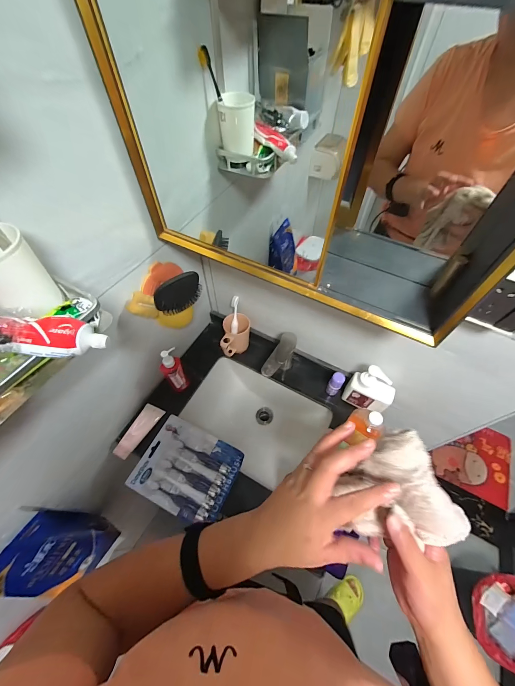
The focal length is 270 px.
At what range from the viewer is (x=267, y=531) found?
0.318 meters

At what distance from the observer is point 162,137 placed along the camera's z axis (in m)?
0.521

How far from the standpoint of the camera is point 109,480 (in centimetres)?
85.6

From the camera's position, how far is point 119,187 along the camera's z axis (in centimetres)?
49.1

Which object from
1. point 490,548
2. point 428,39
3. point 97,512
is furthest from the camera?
point 490,548

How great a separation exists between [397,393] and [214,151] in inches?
29.74

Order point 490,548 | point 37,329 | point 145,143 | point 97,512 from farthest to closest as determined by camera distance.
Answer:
point 490,548 > point 97,512 > point 145,143 > point 37,329

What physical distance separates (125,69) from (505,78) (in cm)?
83.0

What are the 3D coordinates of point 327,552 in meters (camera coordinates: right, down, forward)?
(0.074, 0.222, 0.290)

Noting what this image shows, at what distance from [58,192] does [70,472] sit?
24.03 inches

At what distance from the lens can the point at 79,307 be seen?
36.9 cm

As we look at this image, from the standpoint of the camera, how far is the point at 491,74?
0.639m

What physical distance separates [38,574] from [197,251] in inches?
32.23

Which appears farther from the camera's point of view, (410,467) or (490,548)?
(490,548)

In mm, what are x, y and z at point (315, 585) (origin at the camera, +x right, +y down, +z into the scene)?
(253, 1053, 1192)

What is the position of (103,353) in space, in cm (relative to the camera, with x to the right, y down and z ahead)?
(-33.3, 2.3, 60.2)

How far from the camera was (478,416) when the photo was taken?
26.25 inches

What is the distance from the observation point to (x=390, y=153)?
0.835m

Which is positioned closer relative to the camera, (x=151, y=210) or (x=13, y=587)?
(x=151, y=210)

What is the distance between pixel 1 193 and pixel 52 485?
60.7 cm

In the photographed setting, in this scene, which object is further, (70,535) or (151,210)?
(70,535)

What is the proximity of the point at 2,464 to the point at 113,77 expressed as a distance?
649 mm

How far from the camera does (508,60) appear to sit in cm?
60.8
